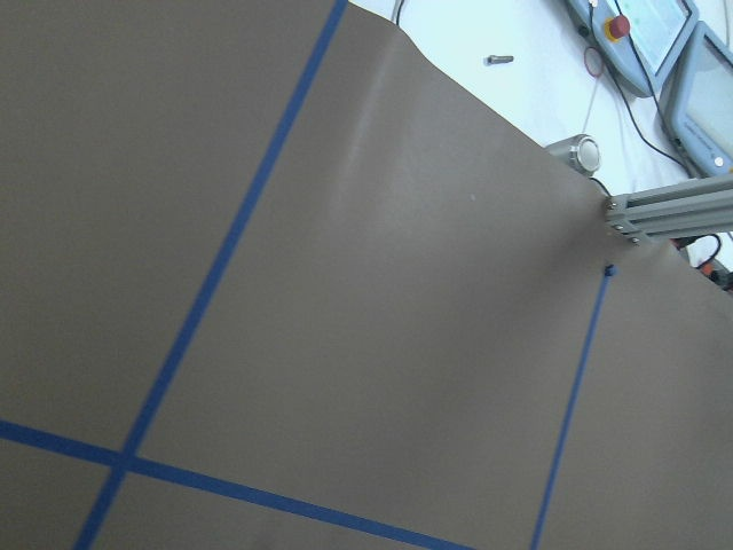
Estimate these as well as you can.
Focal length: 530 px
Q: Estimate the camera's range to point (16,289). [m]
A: 0.324 m.
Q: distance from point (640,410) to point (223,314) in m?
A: 0.501 m.
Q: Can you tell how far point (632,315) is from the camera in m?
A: 0.622 m.
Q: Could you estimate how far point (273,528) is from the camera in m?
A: 0.397 m.
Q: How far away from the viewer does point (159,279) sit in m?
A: 0.366 m.
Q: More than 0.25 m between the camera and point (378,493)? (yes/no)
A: Yes.
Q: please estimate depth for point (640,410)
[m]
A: 0.622 m.
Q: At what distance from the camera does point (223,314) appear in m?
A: 0.387 m.
